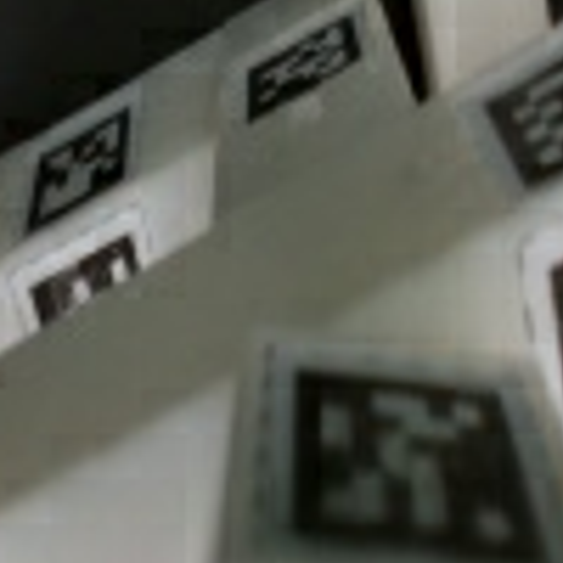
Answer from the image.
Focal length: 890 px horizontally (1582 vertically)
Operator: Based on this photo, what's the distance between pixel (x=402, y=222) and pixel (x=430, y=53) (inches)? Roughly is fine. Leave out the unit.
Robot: 2
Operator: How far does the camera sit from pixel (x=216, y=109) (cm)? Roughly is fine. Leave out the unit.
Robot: 17
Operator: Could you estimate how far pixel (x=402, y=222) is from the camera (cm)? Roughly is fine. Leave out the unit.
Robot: 11
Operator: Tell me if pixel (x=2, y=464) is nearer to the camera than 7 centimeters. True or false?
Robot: False
